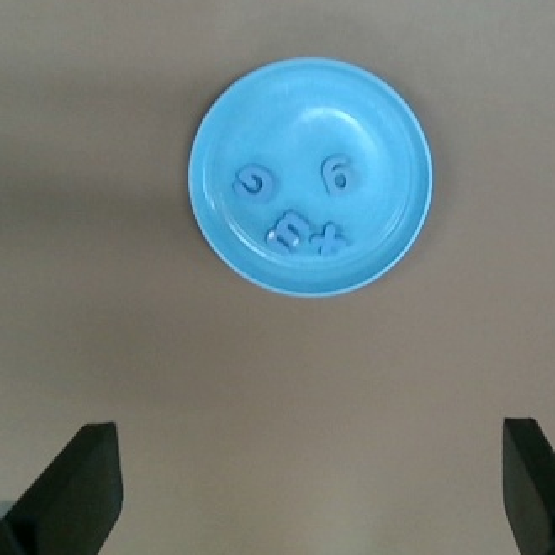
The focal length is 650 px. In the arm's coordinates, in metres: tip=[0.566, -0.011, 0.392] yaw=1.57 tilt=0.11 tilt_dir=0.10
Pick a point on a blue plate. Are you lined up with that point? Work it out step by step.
Blue plate: pixel (310, 162)
Going straight down, the gripper lands at: (330, 163)
Gap right in the picture ≈ -0.017 m
Gap up in the picture ≈ 0.000 m
Picture right, in the arm's axes = (cos(yaw), sin(yaw)) = (cos(1.57), sin(1.57)) = (0.001, 1.000)
Picture up, in the arm's axes = (-sin(yaw), cos(yaw)) = (-1.000, 0.001)
Move = gap right * picture right + gap up * picture up = -0.017 * (0.001, 1.000) + 0.000 * (-1.000, 0.001) = (0.000, -0.017) m
Goal = tip + move = (0.566, -0.011) + (0.000, -0.017) = (0.566, -0.028) m
Length of the move = sqrt(0.000^2 + (-0.017)^2) = 0.017 m
Lined up (within 0.02 m)? 0.017 < 0.02, so yes
